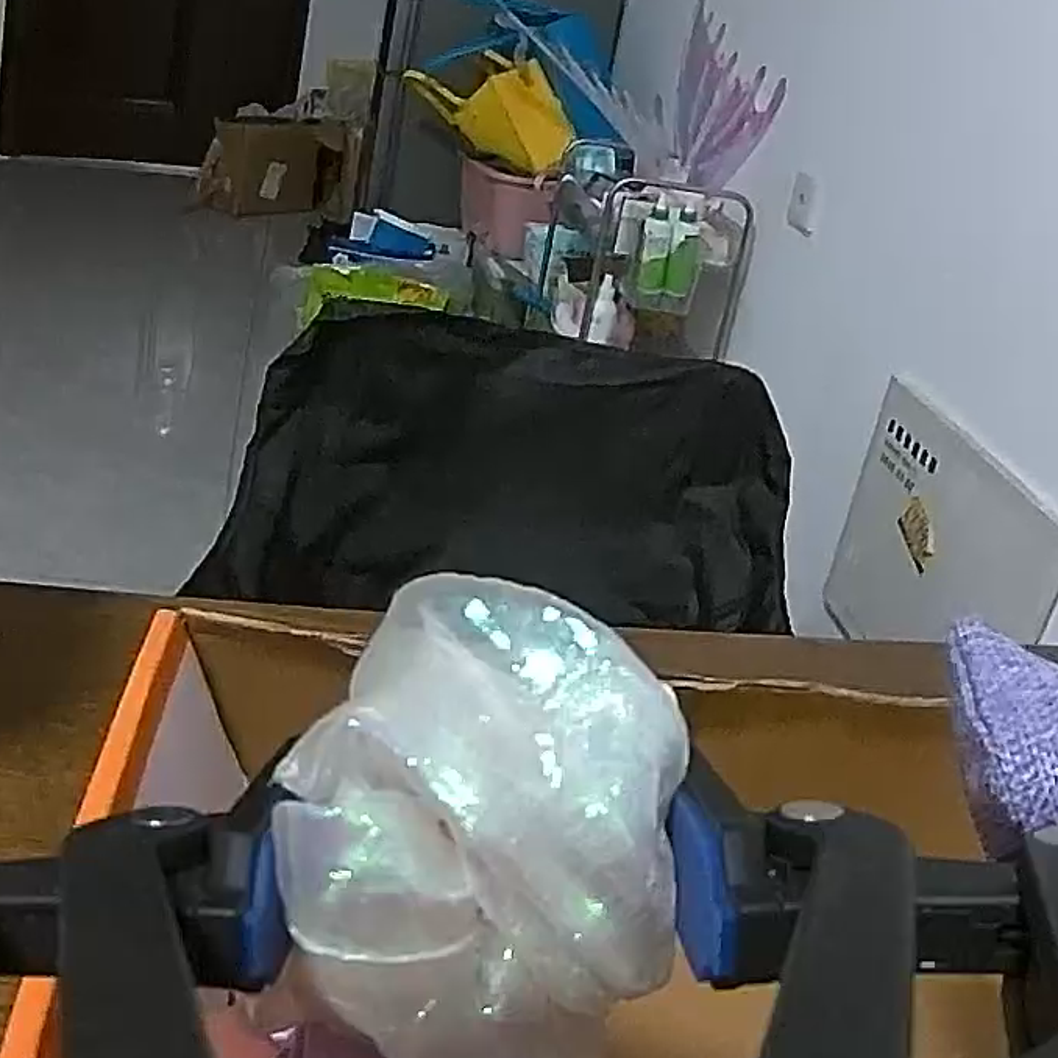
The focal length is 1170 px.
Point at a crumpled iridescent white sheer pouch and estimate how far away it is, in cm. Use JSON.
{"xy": [490, 846], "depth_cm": 11.4}
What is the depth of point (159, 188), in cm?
411.7
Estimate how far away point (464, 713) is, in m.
0.124
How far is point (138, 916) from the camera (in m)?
0.084
